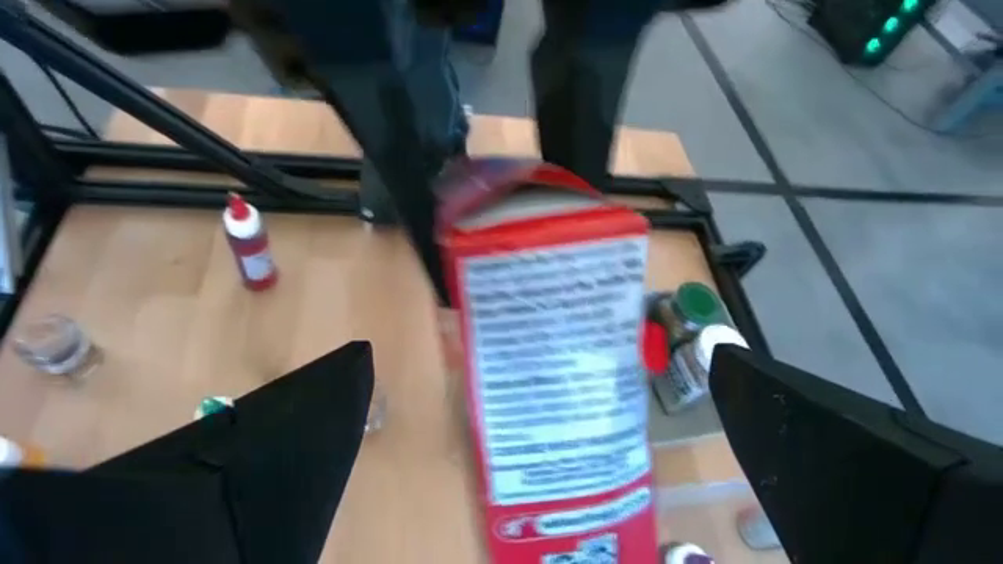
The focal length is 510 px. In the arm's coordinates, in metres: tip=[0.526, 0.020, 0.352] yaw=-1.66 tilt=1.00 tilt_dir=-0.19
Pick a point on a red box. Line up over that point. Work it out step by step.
Red box: at (544, 245)
Where the gripper would land: (548, 364)
Offset right in the picture ≈ -0.006 m
Offset up in the picture ≈ 0.013 m
Picture right, in the arm's axes = (cos(yaw), sin(yaw)) = (cos(-1.66), sin(-1.66)) = (-0.089, -0.996)
Picture up, in the arm's axes = (-sin(yaw), cos(yaw)) = (0.996, -0.089)
Move = offset right × picture right + offset up × picture up = -0.006 × (-0.089, -0.996) + 0.013 × (0.996, -0.089) = (0.013, 0.005) m
Target = tip + move = (0.526, 0.020) + (0.013, 0.005) = (0.539, 0.025) m
Distance to move = √(0.013² + 0.005²) = 0.014 m
Lined up before moving (within 0.02 m)? 0.014 < 0.02, so yes
